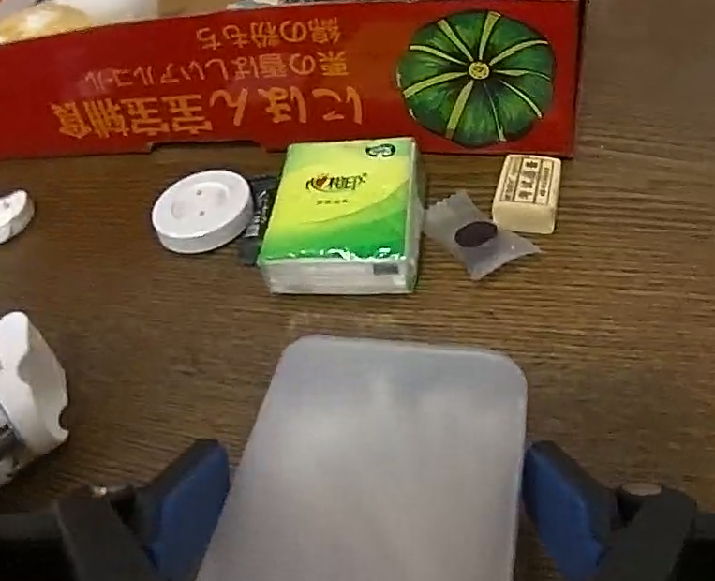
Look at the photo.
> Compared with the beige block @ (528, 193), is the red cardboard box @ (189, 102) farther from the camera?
yes
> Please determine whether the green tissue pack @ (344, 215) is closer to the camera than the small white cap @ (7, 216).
yes
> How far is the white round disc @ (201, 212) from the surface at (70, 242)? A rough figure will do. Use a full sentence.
The real-world distance between the white round disc @ (201, 212) and the surface at (70, 242) is approximately 7 centimetres.
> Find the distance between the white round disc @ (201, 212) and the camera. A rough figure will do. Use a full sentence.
From the viewpoint of this photo, the white round disc @ (201, 212) is 27 centimetres away.
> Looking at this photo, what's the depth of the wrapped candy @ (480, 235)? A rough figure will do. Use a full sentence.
From the look of it, the wrapped candy @ (480, 235) is 24 centimetres from the camera.
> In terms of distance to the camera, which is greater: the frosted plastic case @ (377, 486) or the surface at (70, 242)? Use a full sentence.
Checking the frosted plastic case @ (377, 486) against the surface at (70, 242), the farther from the camera turns out to be the surface at (70, 242).
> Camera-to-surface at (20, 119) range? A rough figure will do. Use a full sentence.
Seen from the camera, the surface at (20, 119) lies at a depth of 32 centimetres.
